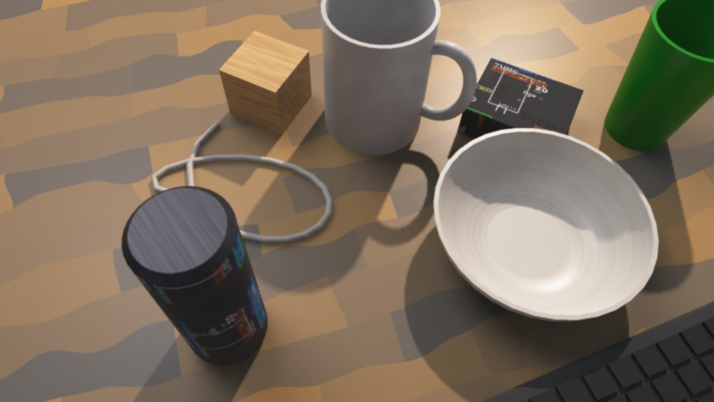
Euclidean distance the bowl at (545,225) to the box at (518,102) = 10 centimeters
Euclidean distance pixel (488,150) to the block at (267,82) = 18 centimeters
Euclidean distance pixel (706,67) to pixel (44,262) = 48 centimeters
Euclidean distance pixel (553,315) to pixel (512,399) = 6 centimeters
